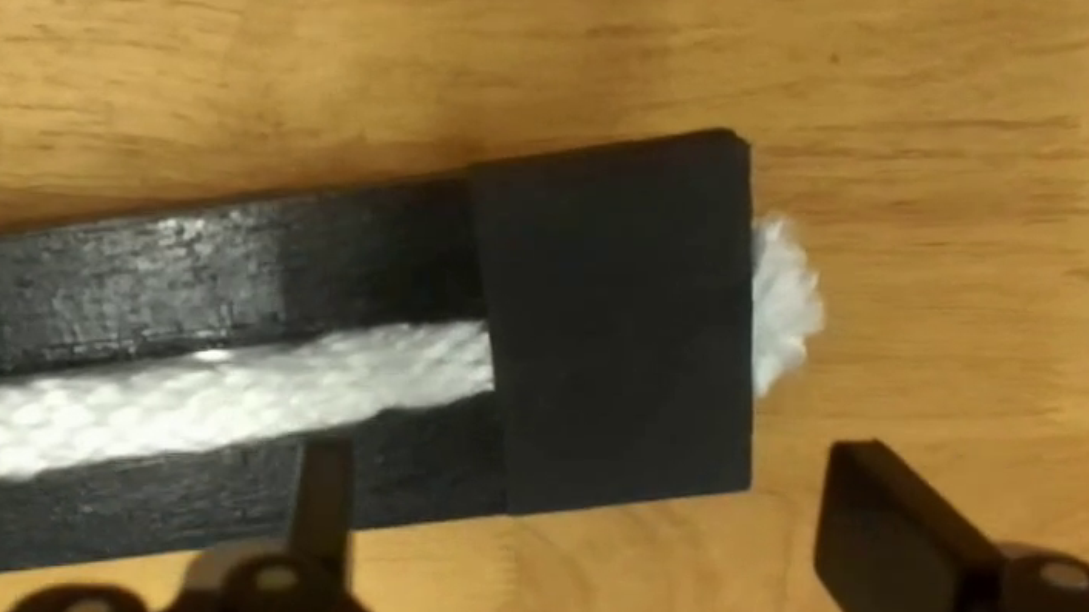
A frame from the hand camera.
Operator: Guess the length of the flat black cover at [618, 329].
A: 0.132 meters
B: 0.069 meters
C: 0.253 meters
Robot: B
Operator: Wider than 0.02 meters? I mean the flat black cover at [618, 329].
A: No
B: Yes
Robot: B
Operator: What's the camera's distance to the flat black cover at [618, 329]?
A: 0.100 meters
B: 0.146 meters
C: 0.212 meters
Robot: C
